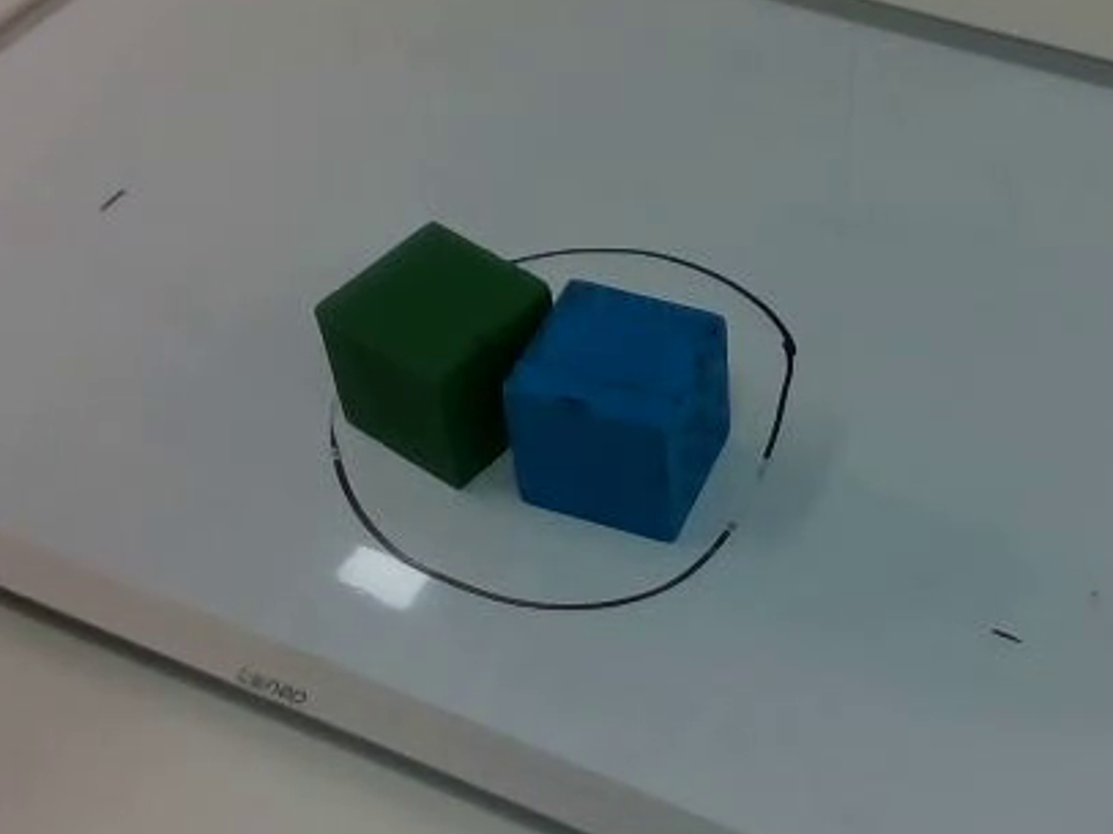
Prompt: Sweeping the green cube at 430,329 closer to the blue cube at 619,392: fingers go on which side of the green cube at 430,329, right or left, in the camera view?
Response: left

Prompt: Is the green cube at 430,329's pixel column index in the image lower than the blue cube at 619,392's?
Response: yes

